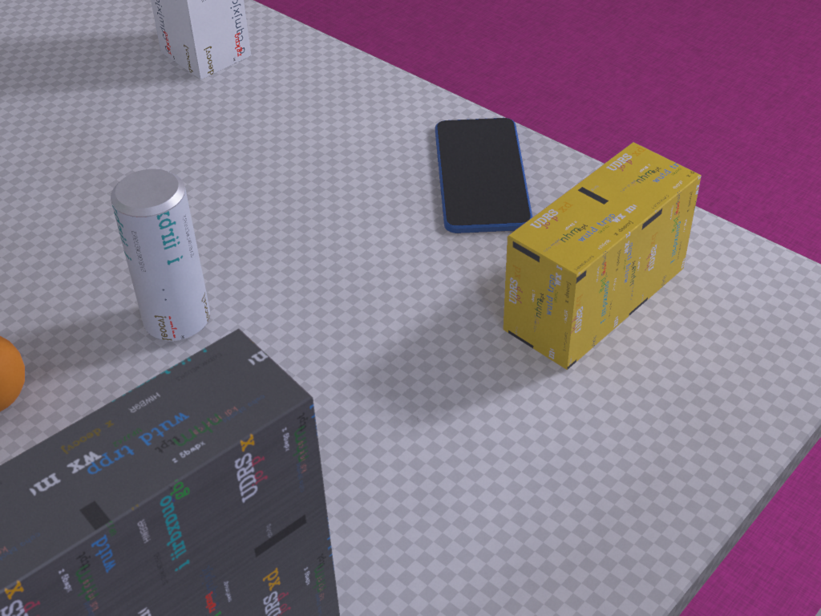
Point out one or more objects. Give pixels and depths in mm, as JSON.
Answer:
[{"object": "can", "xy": [161, 253], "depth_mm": 844}, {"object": "box", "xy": [598, 253], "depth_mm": 826}]

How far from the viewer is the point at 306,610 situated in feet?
1.920

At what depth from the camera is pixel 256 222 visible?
101.2 centimetres

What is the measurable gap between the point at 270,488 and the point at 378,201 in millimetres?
551

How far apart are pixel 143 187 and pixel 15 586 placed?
44.9 centimetres

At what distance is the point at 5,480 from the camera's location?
462 millimetres

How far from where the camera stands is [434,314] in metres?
0.925

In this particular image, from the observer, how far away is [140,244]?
83.7 cm

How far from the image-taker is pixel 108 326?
925 millimetres

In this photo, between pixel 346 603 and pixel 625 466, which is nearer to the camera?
pixel 346 603

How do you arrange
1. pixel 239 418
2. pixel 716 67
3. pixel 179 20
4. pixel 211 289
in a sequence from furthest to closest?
pixel 716 67 → pixel 179 20 → pixel 211 289 → pixel 239 418

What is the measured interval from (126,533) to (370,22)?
107.39 inches

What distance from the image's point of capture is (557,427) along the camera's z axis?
84.0 centimetres

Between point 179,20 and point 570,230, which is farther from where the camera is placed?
point 179,20

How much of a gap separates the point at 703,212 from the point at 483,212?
0.626ft

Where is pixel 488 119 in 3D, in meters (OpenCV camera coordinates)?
(0.074, -0.178, 1.100)

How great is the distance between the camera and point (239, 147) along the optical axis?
3.580ft

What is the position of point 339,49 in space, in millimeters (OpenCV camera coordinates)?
(-74, -268, 1209)
